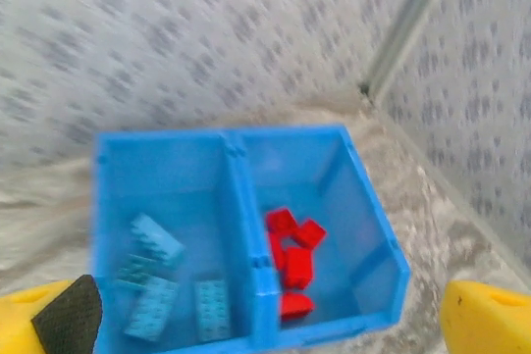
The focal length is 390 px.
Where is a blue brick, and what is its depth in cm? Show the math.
Location: (156, 240)
Edges: (133, 221), (179, 261)
Size in the image = sqrt((179 - 133)^2 + (261 - 221)^2) = 61 px
True size: about 7.2 cm
Depth = focal length * true size / size in the image = 390 * 7.2 / 61 = 46.0 cm
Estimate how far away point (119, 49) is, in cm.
45.6
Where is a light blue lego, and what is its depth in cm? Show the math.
Location: (211, 293)
Edges: (197, 312), (228, 309)
Size in the image = sqrt((228 - 197)^2 + (312 - 309)^2) = 31 px
True size: about 3.3 cm
Depth = focal length * true size / size in the image = 390 * 3.3 / 31 = 41.5 cm
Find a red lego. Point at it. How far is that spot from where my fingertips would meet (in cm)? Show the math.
Where the fingertips would meet: at (266, 302), depth: about 9.3 cm
Red lego: at (298, 270), depth: about 45.1 cm
Ahead = object depth - fingertip depth = 45.1 - 9.3 = 35.8 cm
Right of the fingertips: about 4.3 cm
Down from the fingertips: about 9.7 cm
Straight-line distance = sqrt(ahead^2 + right^2 + down^2) = sqrt(35.8^2 + 4.3^2 + 9.7^2) = 37.3 cm
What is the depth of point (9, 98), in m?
0.434
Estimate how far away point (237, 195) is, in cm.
40.9
